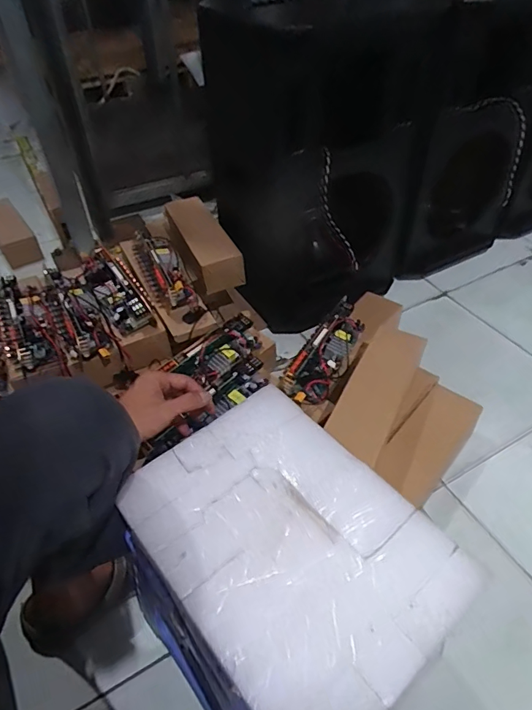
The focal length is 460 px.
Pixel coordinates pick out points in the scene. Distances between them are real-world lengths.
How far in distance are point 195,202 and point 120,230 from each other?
50.4 cm

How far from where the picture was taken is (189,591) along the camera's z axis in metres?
0.38

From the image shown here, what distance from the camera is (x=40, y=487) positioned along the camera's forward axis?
0.33m

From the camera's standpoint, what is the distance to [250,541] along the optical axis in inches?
16.18

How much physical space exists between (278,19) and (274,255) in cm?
47.4

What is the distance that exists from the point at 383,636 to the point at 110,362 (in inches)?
25.44

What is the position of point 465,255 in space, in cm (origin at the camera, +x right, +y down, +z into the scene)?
(54.0, -27.0, 123.3)

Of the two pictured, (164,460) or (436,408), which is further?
(436,408)

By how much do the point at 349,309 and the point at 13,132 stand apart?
1.66 m

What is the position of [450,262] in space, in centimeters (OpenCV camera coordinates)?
(48.9, -24.4, 120.6)

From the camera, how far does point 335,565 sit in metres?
0.40

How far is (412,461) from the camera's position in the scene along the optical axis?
722 mm

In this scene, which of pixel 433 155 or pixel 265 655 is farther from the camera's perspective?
pixel 433 155

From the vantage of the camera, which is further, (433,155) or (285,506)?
(433,155)

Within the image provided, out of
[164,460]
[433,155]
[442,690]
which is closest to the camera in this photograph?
[164,460]

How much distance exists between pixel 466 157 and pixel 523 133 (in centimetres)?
14.2

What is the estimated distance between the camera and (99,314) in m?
0.85

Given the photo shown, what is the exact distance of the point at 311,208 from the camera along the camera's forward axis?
3.333 ft

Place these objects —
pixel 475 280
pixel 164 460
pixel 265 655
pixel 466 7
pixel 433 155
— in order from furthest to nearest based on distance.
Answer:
pixel 475 280
pixel 433 155
pixel 466 7
pixel 164 460
pixel 265 655

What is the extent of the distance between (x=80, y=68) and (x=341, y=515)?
2382 mm

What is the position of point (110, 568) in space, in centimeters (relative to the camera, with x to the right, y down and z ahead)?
(-20.7, 28.5, 60.7)

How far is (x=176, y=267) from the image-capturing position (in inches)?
37.82

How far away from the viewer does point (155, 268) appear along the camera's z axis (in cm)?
89.7
